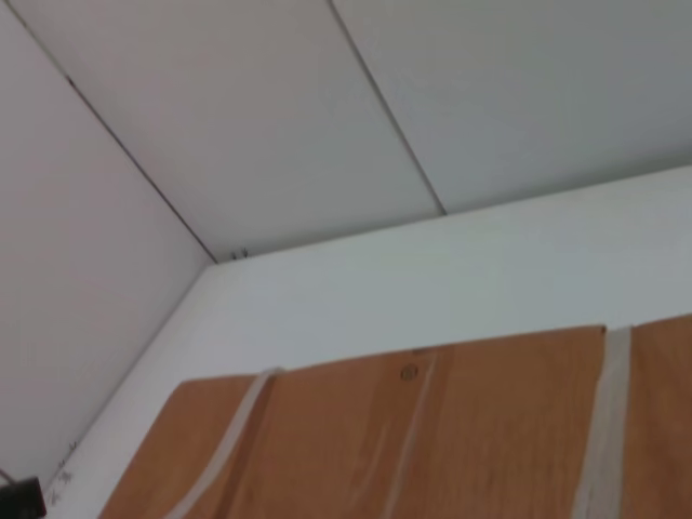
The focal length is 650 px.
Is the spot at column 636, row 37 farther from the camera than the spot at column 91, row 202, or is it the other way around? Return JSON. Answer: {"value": "spot at column 91, row 202"}
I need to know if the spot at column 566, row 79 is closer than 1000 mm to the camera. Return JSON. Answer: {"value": true}
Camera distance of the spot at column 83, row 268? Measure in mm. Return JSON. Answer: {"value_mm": 870}
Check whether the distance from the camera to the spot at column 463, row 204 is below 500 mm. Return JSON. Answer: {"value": false}
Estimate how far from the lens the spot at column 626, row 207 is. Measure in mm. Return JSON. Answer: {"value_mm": 589}
